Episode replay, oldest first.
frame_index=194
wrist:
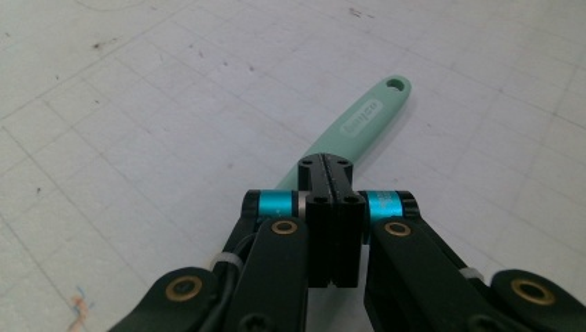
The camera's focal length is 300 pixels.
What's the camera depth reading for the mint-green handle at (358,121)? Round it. 0.12 m
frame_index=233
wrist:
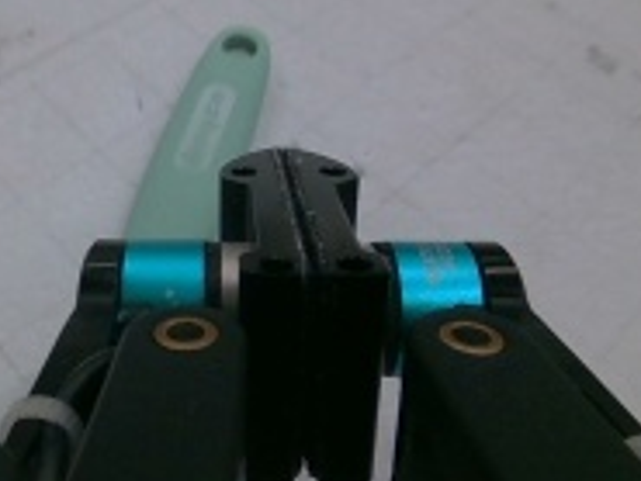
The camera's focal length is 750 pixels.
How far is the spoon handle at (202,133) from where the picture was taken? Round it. 0.15 m
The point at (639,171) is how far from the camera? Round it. 0.17 m
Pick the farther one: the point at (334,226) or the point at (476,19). The point at (476,19)
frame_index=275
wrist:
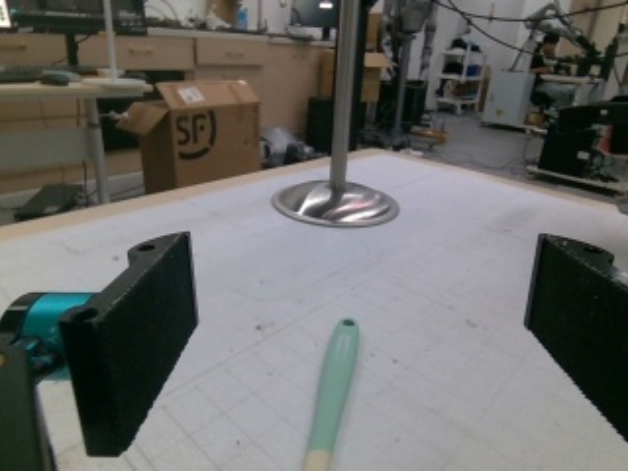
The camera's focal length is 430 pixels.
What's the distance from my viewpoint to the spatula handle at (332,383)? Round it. 0.23 m
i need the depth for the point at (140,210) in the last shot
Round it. 0.46 m
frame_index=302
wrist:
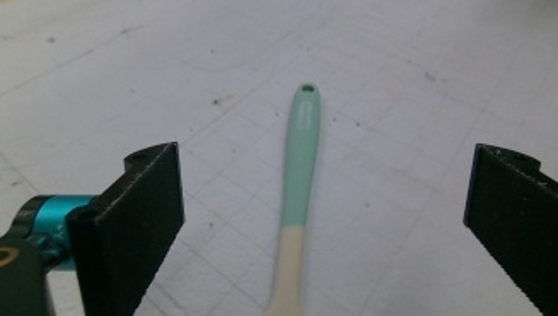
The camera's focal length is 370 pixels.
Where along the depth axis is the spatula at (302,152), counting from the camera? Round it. 0.20 m
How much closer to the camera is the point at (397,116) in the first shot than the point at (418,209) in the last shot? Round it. 0.05 m
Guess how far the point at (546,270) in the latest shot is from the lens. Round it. 0.07 m
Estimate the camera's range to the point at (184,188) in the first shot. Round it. 0.12 m
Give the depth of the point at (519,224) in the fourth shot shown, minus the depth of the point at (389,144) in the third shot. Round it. -3.62 m
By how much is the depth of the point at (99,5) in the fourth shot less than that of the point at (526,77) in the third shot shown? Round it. 4.68 m
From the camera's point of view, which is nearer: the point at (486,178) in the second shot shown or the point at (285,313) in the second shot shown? The point at (285,313) in the second shot shown
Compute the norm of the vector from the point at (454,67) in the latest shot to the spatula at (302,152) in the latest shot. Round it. 0.14 m
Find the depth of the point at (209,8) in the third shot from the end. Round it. 0.18 m
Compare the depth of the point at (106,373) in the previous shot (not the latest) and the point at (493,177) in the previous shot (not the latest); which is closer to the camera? The point at (106,373) in the previous shot (not the latest)
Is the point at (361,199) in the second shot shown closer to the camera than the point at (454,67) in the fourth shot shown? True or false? True
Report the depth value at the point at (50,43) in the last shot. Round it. 0.28 m
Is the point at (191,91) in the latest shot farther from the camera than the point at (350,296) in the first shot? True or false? True
